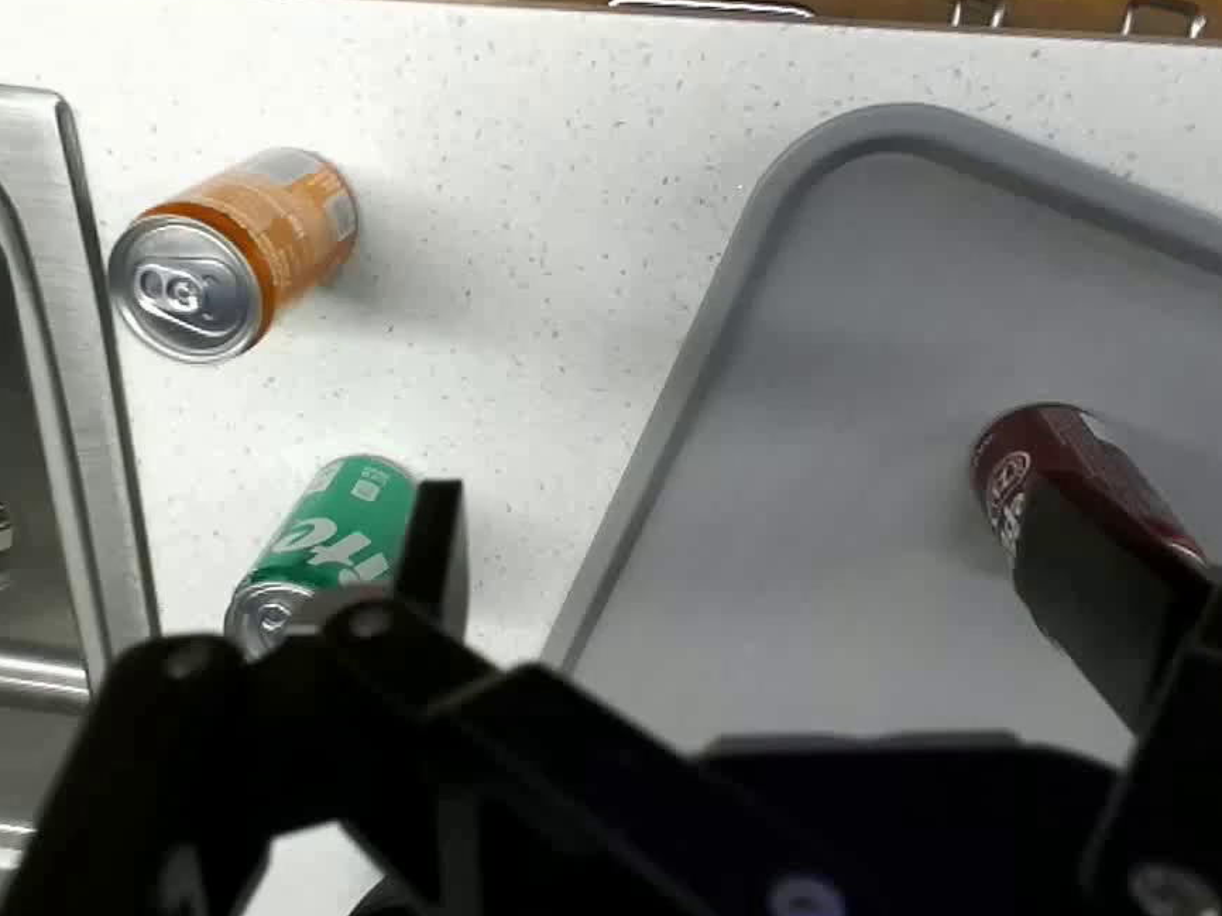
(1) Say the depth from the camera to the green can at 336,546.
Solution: 414 mm or so.
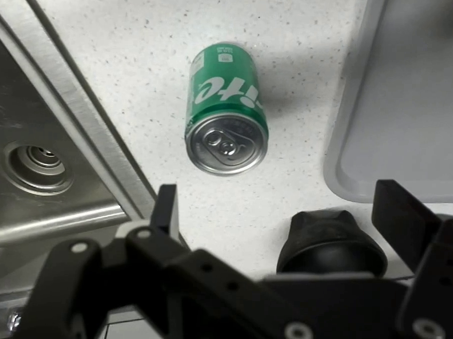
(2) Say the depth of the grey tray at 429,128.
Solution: 354 mm or so.
